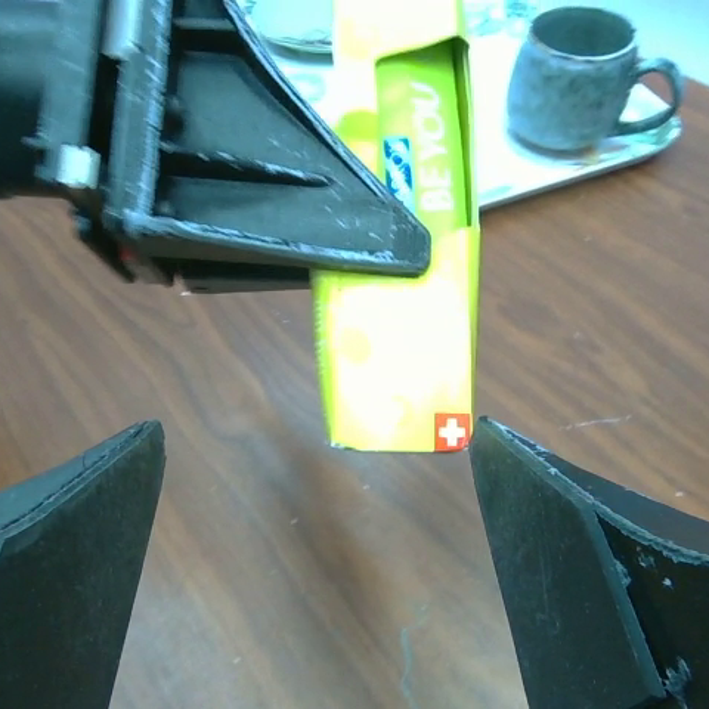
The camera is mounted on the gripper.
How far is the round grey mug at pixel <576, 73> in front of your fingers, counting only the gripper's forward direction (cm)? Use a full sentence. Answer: The approach-axis offset between the TCP and the round grey mug at pixel <576, 73> is 35.2 centimetres.
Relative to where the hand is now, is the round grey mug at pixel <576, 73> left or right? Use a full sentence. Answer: Relative to my fingers, the round grey mug at pixel <576, 73> is on my right.
